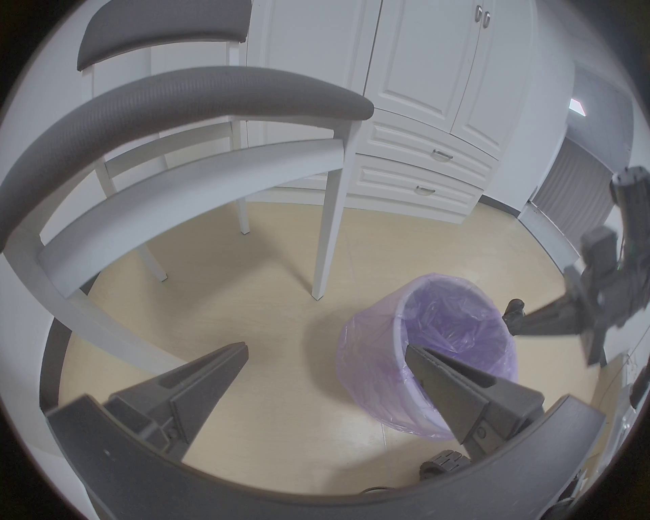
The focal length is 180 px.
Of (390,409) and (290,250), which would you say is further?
(290,250)

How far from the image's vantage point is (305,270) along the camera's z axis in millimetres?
543

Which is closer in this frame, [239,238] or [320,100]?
[320,100]

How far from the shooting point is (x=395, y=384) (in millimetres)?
163

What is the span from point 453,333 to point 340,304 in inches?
11.41

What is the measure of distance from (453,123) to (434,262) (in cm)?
59.7

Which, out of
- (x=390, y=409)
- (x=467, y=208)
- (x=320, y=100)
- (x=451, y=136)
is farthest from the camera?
(x=467, y=208)

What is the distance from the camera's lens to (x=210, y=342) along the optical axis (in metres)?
0.355

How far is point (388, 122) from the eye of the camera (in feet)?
1.716

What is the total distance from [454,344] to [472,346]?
0.111 feet

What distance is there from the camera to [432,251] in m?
0.695

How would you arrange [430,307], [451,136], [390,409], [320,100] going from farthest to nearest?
[451,136] → [430,307] → [390,409] → [320,100]

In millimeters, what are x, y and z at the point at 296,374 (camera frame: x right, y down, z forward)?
(-62, 249, 341)

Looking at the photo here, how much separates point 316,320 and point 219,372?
387 millimetres

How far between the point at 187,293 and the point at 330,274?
43.7 centimetres

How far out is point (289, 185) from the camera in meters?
0.715

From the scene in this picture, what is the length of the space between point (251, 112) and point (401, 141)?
2.352 ft

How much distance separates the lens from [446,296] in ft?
0.842

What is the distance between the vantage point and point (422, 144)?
0.578 m

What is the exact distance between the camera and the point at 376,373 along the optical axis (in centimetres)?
19.5

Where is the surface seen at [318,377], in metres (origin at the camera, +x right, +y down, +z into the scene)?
(-0.014, 0.256, 0.343)

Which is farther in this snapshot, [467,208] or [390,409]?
[467,208]

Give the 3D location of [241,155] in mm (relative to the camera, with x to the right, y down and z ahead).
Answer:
(-63, -80, 113)
